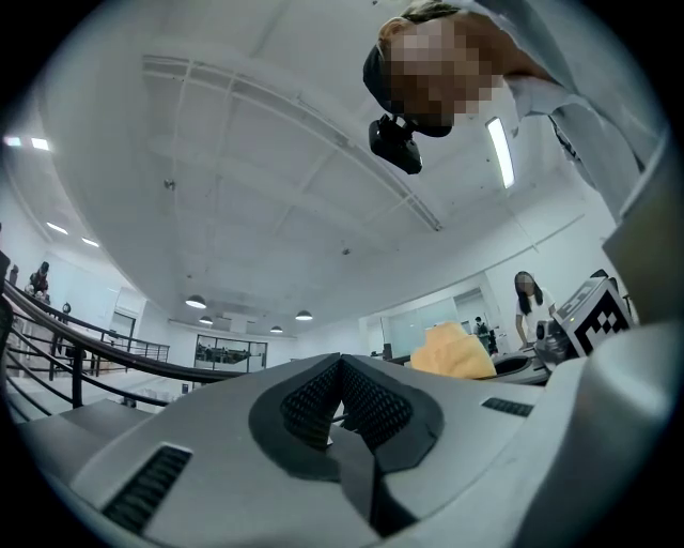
Q: depth of the point at 201,315 relative to the point at 366,282, how much more
Tell me briefly.
A: Roughly 0.70 m.
Q: Tell me the distance from the viewpoint to the point at 487,245. Answer in a sentence.
A: I'd say 2.40 m.
Q: When you look at this picture and think about how far things are from the camera, which would you say is nearer, the point at 308,284 or the point at 250,314? Answer in a sentence.
A: The nearer one is the point at 308,284.
Q: Does the point at 484,286 fall at a range of less than 2.4 m from the camera? Write 1 for yes and 0 for no.
A: 0
Q: Checking: how far is the point at 337,173 from my camera right now? Tell me briefly.
A: 2.27 m from the camera.
Q: how far between the point at 201,315 and the point at 487,245
Tell me briefly.
A: Somewhere around 9.09 m.
Q: Based on this photo, what's the distance between the point at 250,314 and the point at 308,284? Tell me briefly.
A: Looks like 3.10 m.
